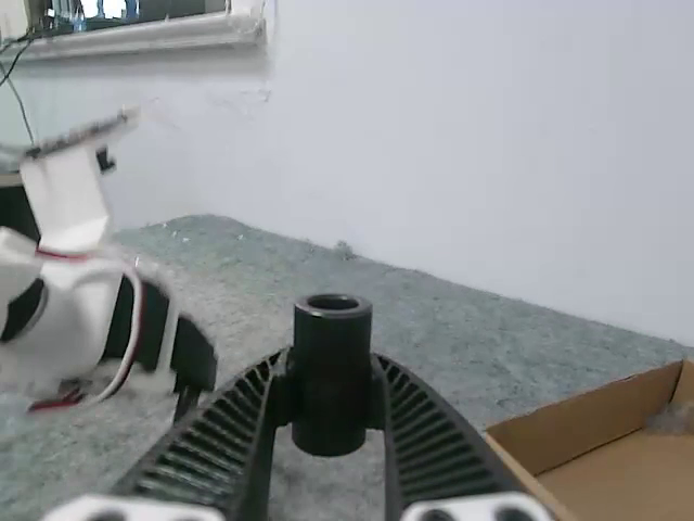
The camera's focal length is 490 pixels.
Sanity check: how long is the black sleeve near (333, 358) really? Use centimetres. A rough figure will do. Around 4 cm.
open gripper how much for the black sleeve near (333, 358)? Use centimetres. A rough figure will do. Around 2 cm.
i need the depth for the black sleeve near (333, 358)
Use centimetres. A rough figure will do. Around 11 cm.
